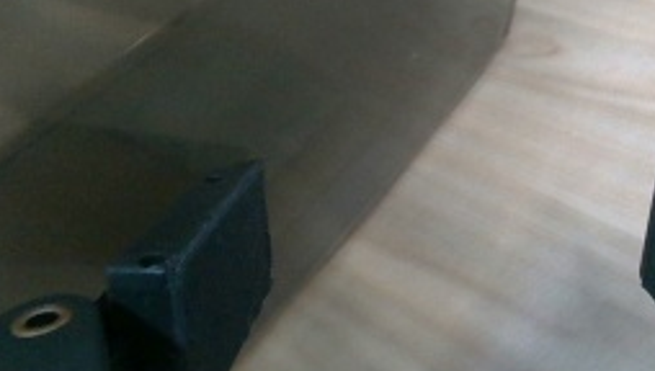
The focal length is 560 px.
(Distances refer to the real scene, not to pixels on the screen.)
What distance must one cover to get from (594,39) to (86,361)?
0.614ft

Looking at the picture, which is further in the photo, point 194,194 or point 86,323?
point 194,194

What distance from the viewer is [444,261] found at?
146 millimetres

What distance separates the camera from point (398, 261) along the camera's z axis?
0.487ft

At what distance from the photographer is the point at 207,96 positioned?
3.25 inches

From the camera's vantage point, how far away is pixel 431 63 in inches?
6.12

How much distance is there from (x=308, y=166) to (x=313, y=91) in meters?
0.019

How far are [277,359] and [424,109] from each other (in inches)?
3.14

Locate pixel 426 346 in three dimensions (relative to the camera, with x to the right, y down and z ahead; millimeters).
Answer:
(24, 38, 133)

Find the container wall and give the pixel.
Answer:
[176, 29]

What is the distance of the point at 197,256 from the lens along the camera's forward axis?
0.072m

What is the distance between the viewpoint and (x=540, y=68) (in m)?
0.183

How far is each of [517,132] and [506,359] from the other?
0.072 meters

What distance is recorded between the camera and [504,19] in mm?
186

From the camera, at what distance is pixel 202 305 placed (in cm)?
7.4

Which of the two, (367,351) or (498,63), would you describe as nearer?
(367,351)

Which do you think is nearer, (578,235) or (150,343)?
(150,343)

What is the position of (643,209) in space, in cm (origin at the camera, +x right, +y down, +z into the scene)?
(8.6, 0.7, 14.3)
